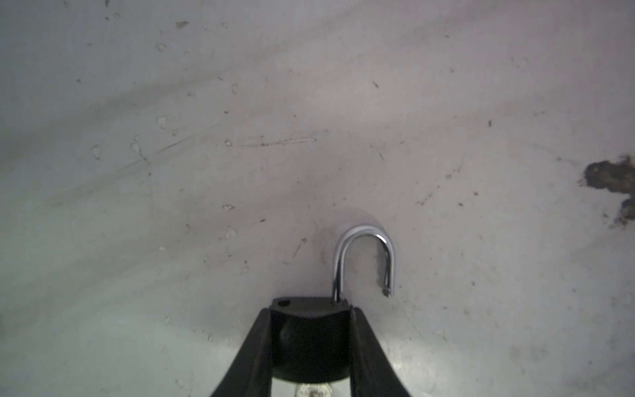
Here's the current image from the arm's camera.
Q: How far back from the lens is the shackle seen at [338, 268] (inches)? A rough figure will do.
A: That's 4 inches.
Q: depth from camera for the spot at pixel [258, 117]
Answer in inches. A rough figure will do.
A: Close to 4 inches.
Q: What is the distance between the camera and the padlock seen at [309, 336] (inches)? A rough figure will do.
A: 3 inches, roughly.
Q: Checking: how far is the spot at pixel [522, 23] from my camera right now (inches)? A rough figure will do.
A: I'd say 4 inches.
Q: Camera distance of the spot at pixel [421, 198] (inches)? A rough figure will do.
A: Maybe 4 inches.
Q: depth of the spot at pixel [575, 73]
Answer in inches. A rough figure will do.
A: Looks like 4 inches.
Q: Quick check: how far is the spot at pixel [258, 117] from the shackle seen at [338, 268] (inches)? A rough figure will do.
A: Best guess: 3 inches.
